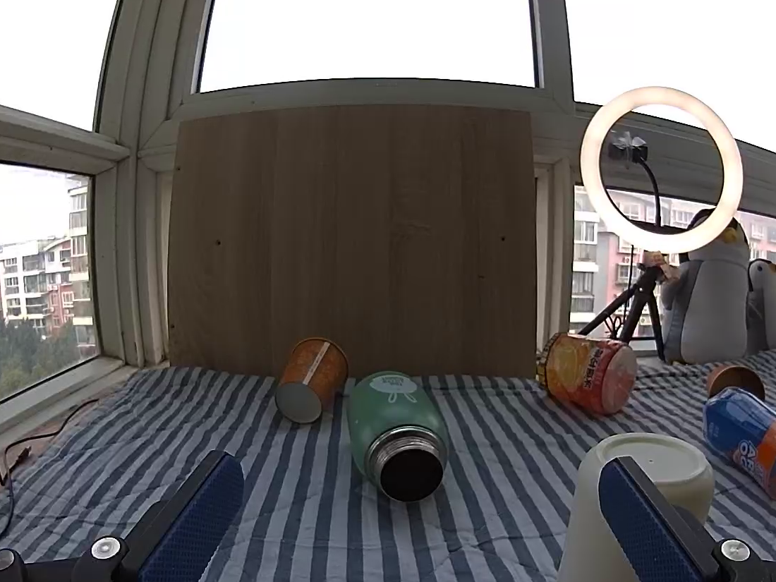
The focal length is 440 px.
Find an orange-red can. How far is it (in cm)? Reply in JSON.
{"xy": [315, 372], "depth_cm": 43.6}
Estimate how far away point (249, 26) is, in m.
0.574
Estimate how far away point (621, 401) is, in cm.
45.4
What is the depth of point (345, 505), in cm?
29.4
